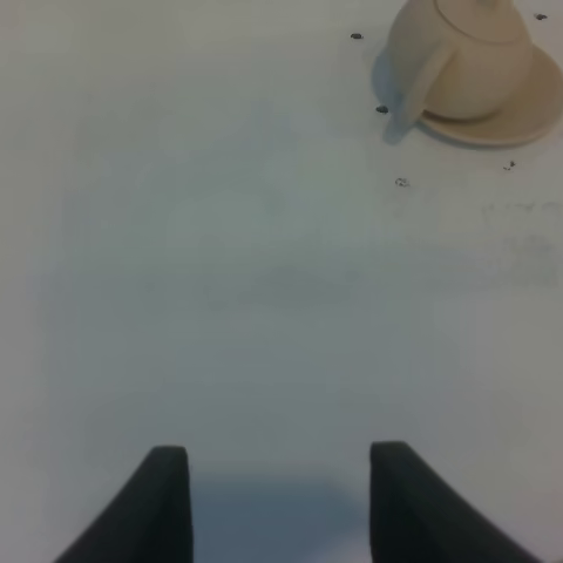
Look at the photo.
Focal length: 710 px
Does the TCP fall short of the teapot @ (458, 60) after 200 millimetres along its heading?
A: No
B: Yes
B
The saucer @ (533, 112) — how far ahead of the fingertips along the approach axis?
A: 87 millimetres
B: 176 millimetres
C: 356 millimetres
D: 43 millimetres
C
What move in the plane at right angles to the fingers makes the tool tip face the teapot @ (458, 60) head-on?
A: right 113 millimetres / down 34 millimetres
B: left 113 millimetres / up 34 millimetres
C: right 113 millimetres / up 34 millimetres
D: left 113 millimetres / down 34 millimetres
C
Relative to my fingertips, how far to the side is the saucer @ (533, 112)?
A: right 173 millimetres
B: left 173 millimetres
A
